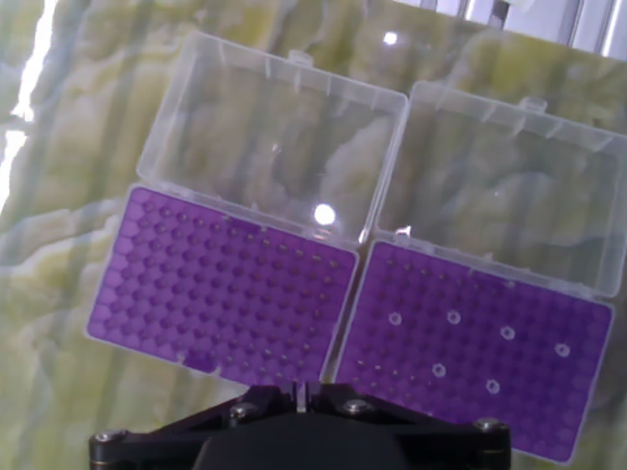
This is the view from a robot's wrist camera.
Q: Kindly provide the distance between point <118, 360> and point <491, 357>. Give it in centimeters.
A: 20.6 cm
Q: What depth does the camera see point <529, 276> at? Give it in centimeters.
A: 33.0 cm
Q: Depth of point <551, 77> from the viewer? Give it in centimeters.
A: 33.1 cm
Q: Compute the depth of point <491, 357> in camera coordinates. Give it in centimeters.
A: 28.6 cm
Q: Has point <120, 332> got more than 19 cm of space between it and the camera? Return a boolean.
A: True
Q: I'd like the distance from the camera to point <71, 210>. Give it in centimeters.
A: 34.2 cm
